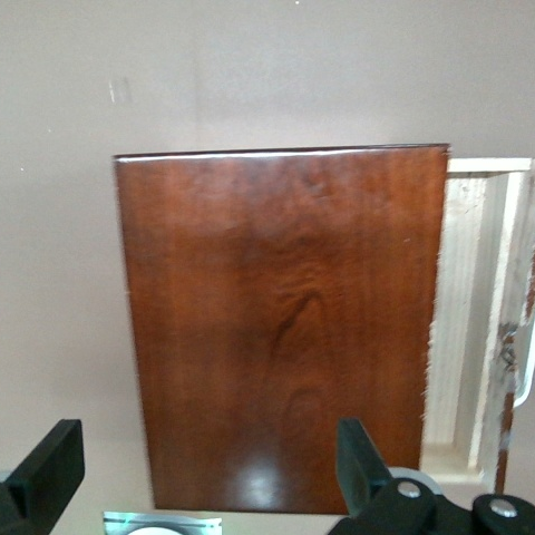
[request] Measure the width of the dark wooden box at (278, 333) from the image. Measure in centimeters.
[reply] 25.0 cm.
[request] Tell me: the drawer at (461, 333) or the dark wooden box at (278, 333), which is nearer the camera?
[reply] The dark wooden box.
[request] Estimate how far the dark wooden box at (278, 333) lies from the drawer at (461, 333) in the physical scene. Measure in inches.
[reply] 8.3 in.
